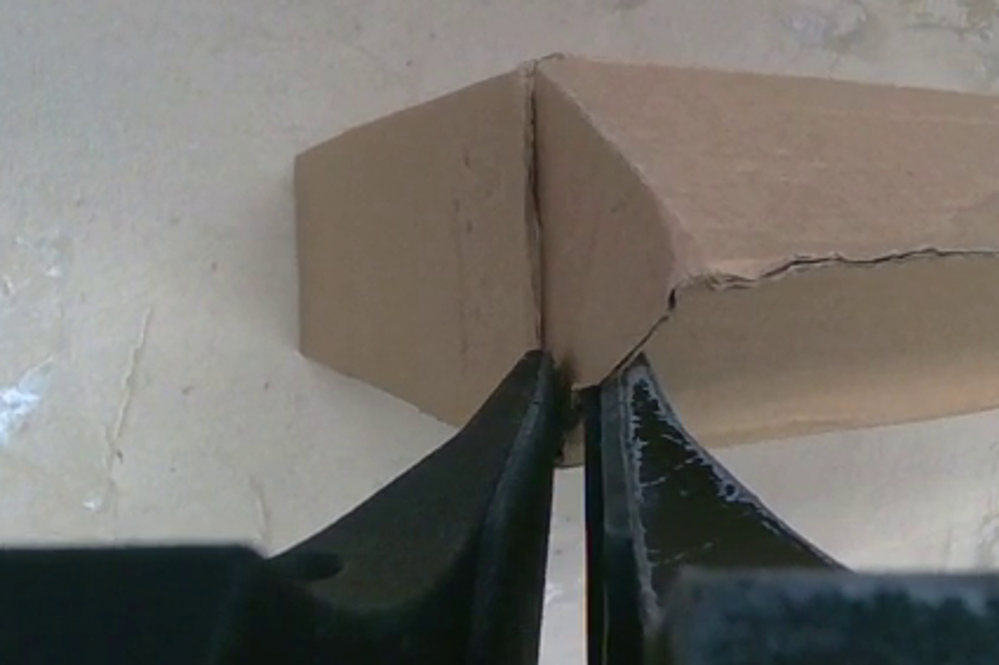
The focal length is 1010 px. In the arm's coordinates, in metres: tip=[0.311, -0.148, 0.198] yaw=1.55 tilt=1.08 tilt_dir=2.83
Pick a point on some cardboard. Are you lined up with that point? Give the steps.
Cardboard: at (732, 252)
Spot straight below the gripper: (442, 356)
Error right in the image ≈ -0.002 m
Error up in the image ≈ 0.012 m
Image right, in the arm's axes = (cos(yaw), sin(yaw)) = (cos(1.55), sin(1.55)) = (0.021, 1.000)
Image up, in the arm's axes = (-sin(yaw), cos(yaw)) = (-1.000, 0.021)
Move = error right * image right + error up * image up = -0.002 * (0.021, 1.000) + 0.012 * (-1.000, 0.021) = (-0.012, -0.002) m
New position = tip + move = (0.311, -0.148) + (-0.012, -0.002) = (0.299, -0.150) m
Distance to move = sqrt((-0.012)^2 + (-0.002)^2) = 0.012 m
Lined up (within 0.02 m)? 0.012 < 0.02, so yes
